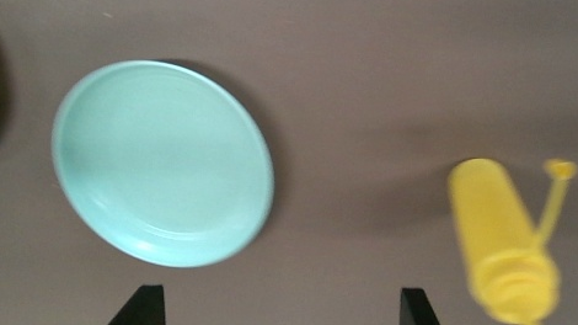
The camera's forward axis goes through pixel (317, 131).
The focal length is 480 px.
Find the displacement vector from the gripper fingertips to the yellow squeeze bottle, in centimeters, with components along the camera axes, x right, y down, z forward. (12.1, 1.9, 10.9)
